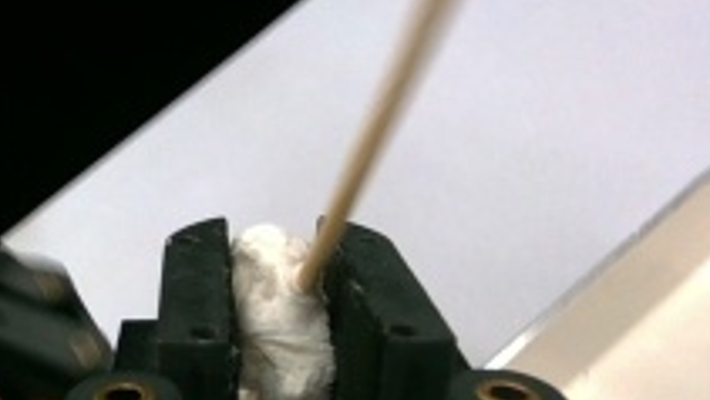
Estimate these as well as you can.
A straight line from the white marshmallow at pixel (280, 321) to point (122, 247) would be 30.3 centimetres long.
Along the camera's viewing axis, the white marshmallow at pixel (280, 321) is 9.2 centimetres out.
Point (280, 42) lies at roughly 46.9 centimetres from the camera.
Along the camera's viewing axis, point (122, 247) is 37.3 centimetres out.
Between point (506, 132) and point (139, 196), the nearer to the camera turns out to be point (506, 132).
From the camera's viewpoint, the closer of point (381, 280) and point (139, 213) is point (381, 280).
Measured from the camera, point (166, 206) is 38.2 centimetres away.
